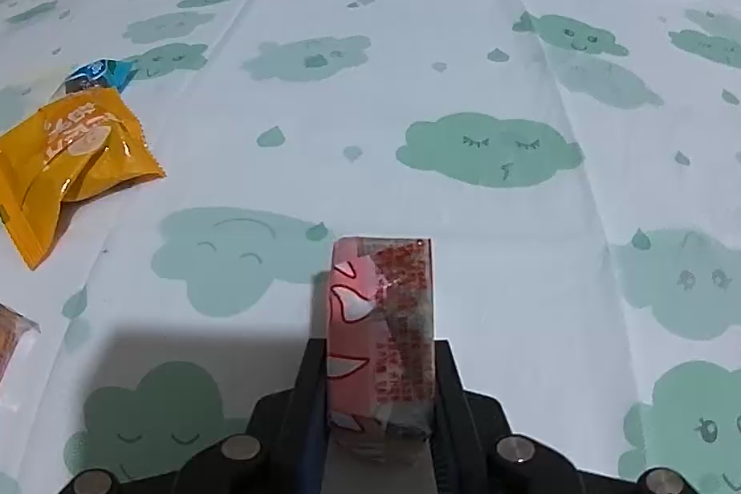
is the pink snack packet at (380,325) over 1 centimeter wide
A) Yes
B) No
A)
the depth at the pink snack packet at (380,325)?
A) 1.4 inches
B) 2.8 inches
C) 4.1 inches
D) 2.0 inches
C)
